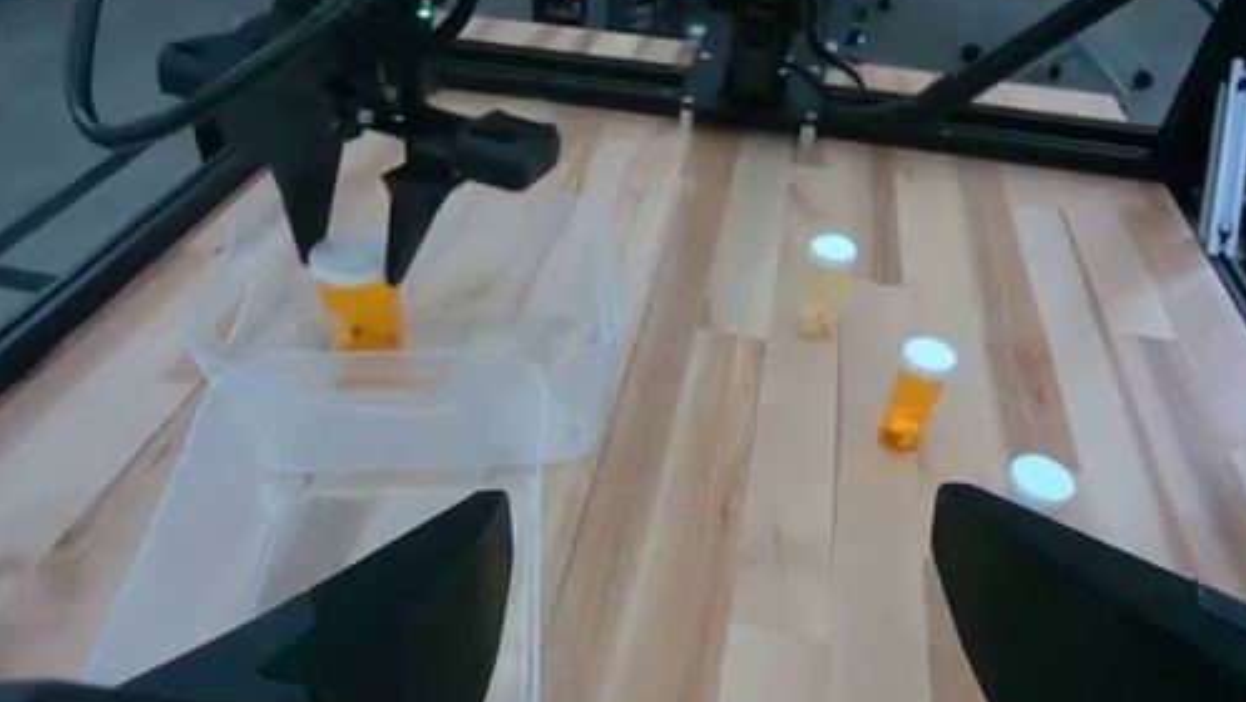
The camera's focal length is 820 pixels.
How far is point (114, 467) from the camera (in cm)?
40.7
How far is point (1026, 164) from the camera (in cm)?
71.5
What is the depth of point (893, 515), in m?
0.415
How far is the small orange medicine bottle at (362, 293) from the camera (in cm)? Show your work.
Real span ≈ 3.7 cm
Opposite edges: (322, 305), (390, 286)
Span in pixels = √((390 - 322)² + (305 - 286)²) = 71 px
Distance from the camera = focal length × real span / span in pixels = 820 × 3.7 / 71 = 42.7 cm
